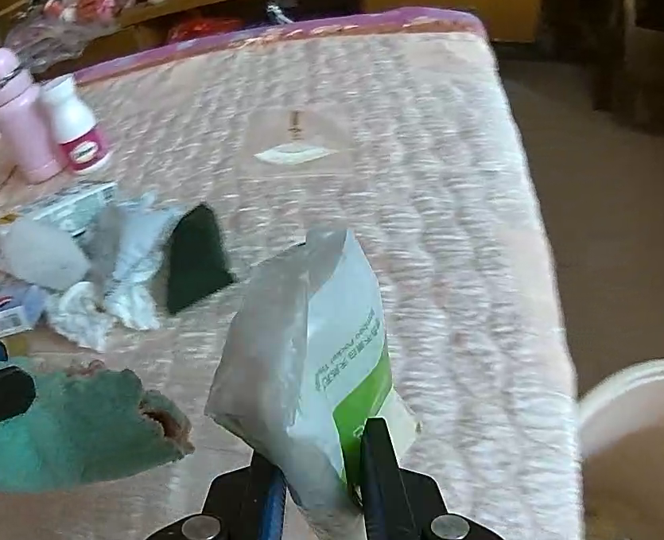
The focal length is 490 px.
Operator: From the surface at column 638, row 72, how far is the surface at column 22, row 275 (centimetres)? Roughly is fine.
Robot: About 138 cm.
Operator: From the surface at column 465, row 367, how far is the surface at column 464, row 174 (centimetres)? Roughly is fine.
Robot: About 18 cm.
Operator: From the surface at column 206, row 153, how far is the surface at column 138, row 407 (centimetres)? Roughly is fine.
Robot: About 35 cm.
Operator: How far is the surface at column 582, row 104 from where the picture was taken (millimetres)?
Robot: 1278 mm.
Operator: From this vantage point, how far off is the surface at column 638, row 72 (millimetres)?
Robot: Around 1044 mm.
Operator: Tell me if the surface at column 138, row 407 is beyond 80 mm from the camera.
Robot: Yes
